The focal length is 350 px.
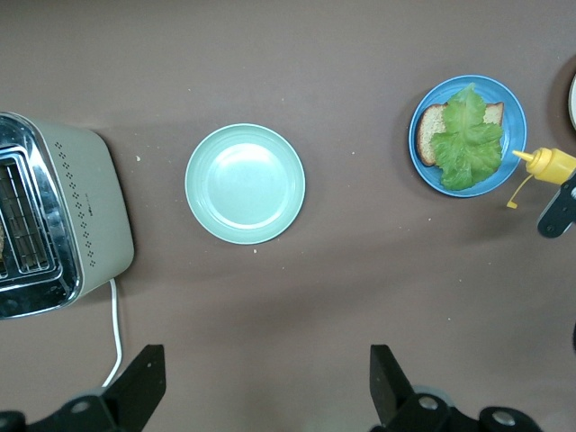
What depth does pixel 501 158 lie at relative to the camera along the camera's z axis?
0.597 meters

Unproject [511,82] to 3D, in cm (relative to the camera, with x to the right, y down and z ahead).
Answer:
(37.9, -23.6, 59.3)

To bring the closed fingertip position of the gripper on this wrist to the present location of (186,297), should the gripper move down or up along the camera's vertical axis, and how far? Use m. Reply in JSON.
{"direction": "down", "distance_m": 0.078}

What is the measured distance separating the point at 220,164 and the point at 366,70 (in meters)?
0.293

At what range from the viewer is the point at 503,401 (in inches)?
26.60

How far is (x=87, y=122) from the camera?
1.911ft

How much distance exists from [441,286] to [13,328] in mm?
785

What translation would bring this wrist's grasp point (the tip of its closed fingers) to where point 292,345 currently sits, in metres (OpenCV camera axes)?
(0.014, 0.171, 0.483)

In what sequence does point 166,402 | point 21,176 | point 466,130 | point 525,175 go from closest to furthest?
point 21,176
point 466,130
point 525,175
point 166,402

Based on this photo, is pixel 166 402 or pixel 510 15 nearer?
pixel 510 15

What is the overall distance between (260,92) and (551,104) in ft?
1.651

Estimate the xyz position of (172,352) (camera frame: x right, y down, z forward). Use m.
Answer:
(-0.220, 0.246, 0.643)

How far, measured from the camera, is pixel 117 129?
0.585 m

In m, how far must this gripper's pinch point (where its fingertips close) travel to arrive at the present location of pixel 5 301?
0.441

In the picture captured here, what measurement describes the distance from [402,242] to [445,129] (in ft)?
0.673

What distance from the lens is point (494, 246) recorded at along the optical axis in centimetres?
63.1

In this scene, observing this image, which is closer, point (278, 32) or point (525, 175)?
point (278, 32)

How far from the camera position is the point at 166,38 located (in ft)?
1.861

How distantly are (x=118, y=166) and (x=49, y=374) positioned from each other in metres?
0.413

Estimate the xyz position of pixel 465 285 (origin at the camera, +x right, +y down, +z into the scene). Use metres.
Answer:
(0.323, 0.122, 0.640)

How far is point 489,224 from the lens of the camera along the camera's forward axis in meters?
0.626

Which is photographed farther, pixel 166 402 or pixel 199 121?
pixel 166 402

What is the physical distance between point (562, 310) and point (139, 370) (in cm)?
78.3

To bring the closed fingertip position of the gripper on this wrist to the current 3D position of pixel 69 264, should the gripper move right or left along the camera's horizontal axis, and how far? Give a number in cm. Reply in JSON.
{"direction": "left", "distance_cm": 26.6}

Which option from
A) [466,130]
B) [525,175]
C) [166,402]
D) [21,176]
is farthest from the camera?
[166,402]

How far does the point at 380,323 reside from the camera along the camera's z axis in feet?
2.119

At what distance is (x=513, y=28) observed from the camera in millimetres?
581
